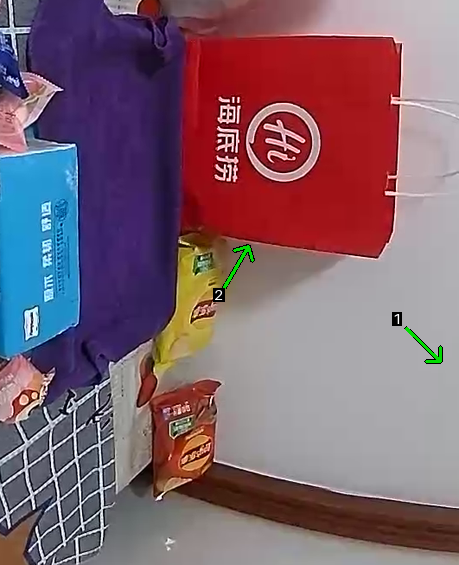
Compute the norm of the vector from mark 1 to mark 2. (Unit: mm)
roughly 324 mm
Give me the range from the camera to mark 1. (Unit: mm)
roughly 708 mm
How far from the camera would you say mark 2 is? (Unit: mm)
roughly 747 mm
